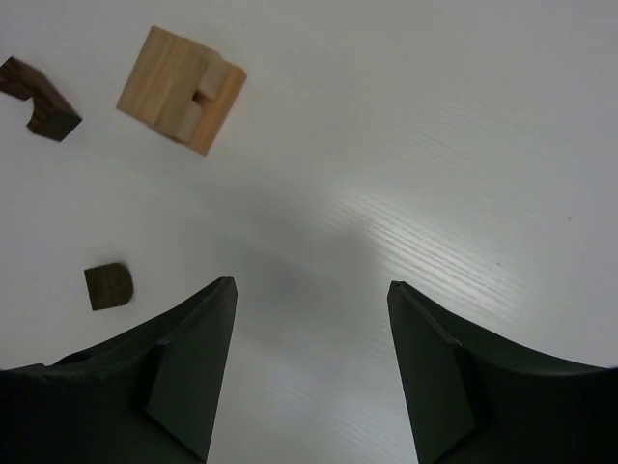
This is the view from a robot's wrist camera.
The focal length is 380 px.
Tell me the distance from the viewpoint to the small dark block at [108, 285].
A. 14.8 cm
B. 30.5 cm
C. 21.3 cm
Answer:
B
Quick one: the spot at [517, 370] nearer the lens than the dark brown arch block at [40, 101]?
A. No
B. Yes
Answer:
B
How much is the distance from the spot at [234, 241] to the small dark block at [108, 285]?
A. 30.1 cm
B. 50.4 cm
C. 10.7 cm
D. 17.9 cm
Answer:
C
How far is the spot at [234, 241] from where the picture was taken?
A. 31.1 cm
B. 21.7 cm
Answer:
A
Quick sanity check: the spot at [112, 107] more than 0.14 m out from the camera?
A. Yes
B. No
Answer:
A
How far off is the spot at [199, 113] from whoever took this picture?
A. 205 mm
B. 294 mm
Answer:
B
